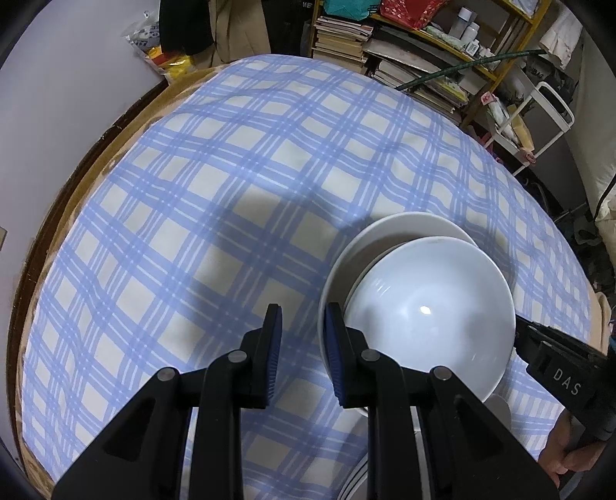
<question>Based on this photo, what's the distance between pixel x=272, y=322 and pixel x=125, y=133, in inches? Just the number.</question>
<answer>15.9</answer>
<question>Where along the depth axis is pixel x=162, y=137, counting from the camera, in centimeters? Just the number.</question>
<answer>21.0</answer>
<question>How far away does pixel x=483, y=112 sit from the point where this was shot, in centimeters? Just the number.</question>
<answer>58.0</answer>
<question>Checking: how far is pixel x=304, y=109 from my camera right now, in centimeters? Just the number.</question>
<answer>22.5</answer>
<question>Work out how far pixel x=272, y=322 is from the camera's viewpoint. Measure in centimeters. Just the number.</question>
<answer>10.2</answer>
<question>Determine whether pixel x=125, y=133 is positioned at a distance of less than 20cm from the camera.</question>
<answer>No</answer>
